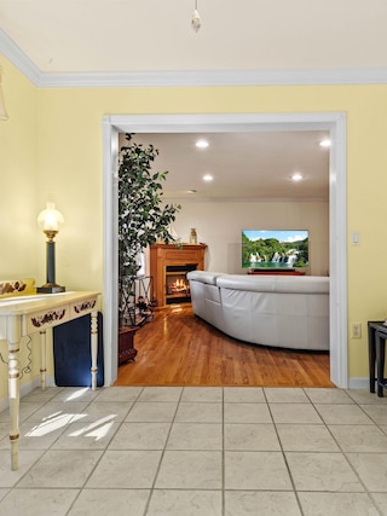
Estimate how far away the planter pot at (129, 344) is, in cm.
330.1
